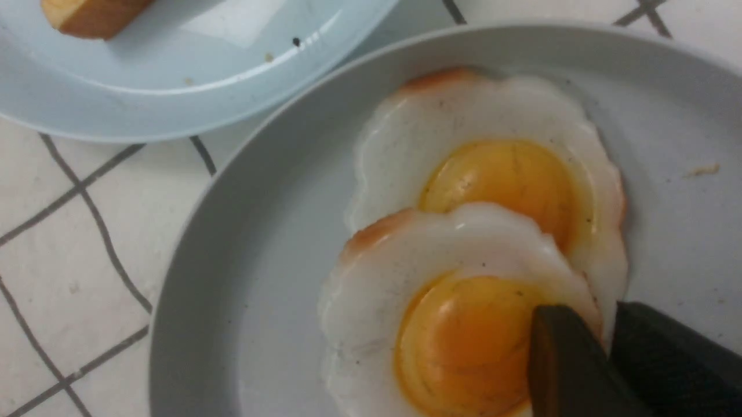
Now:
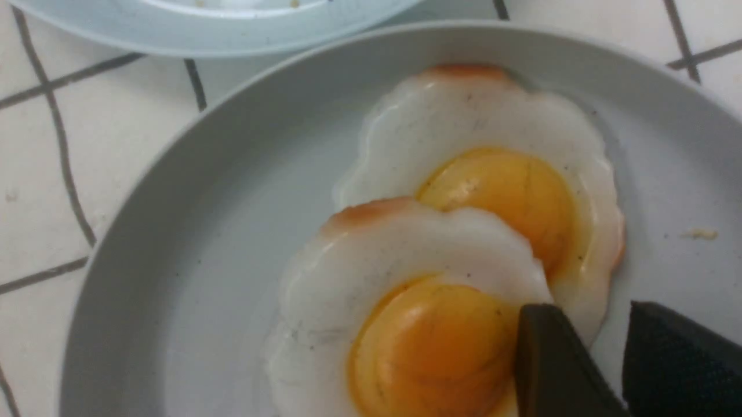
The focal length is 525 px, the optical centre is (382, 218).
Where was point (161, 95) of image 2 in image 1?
[176, 169]
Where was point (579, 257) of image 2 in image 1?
[588, 220]
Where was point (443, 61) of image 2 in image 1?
[410, 75]
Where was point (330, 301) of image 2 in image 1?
[362, 318]
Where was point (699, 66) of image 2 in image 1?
[658, 8]
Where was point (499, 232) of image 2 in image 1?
[500, 219]
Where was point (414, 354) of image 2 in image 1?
[448, 348]
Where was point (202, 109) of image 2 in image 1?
[212, 174]
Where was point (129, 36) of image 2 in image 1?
[134, 129]
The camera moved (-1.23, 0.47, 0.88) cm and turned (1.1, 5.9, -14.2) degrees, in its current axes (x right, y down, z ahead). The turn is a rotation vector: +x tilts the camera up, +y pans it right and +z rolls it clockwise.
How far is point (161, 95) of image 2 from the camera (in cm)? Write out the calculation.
In image 1: (176, 169)
Lens distortion: small
Corrected for the turn = (176, 169) rotated by (-1.1, -5.9, 14.2) degrees = (130, 119)
Parallax in x = 130 - 161 = -31 px
Pixels from centre = 130 - 382 = -252 px
Depth = (focal length * move right - pixels from centre * move ahead) / parallax = (525 * (-1.23) - (-252) * 0.88) / (-31) = (-645.75 - (-221.76)) / (-31) = -423.99 / (-31) = 13.7 cm
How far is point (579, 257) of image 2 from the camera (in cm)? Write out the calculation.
In image 1: (588, 220)
Lens distortion: small
Corrected for the turn = (588, 220) rotated by (-1.1, -5.9, 14.2) degrees = (521, 272)
Parallax in x = 521 - 579 = -58 px
Pixels from centre = 521 - 382 = 139 px
Depth = (focal length * move right - pixels from centre * move ahead) / parallax = (525 * (-1.23) - 139 * 0.88) / (-58) = (-645.75 - 122.32) / (-58) = -768.07 / (-58) = 13.2 cm
